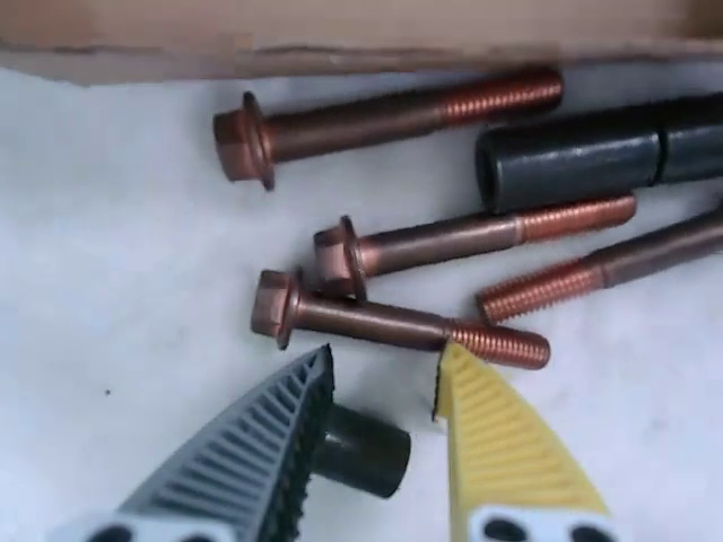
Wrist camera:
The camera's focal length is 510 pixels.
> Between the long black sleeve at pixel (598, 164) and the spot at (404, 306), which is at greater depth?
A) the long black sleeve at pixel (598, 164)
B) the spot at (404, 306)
B
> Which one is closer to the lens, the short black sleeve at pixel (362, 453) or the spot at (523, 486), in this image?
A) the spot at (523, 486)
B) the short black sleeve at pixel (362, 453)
A
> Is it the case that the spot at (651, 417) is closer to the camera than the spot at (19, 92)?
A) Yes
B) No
B
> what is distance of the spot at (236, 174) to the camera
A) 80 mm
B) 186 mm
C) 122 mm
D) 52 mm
C
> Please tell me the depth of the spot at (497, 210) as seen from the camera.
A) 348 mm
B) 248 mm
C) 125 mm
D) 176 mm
C
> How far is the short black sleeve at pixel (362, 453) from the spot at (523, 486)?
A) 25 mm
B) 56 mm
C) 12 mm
B
